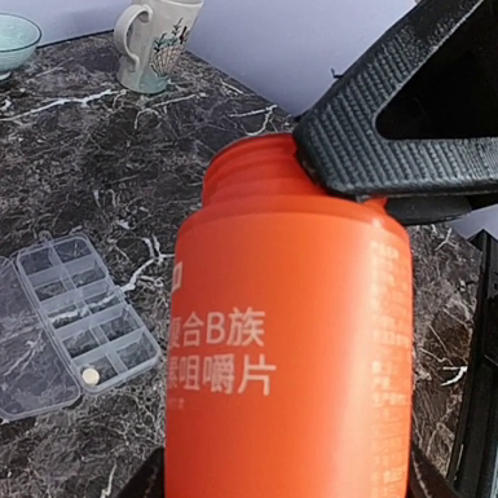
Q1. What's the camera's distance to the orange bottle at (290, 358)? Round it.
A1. The orange bottle at (290, 358) sits 7 cm from the camera.

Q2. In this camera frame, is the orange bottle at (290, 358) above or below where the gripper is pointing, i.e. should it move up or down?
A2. For pointing at the orange bottle at (290, 358), the required shift in the wrist image is up.

